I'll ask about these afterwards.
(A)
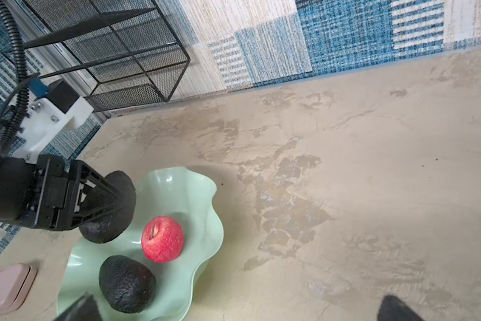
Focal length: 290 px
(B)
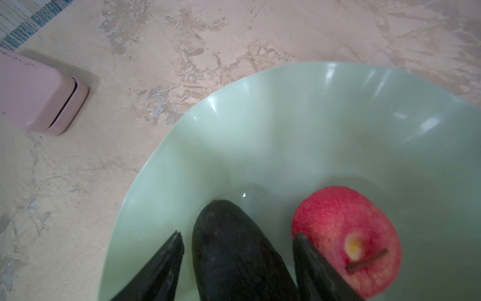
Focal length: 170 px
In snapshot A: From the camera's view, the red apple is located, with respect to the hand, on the left.
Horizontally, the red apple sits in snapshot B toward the right.
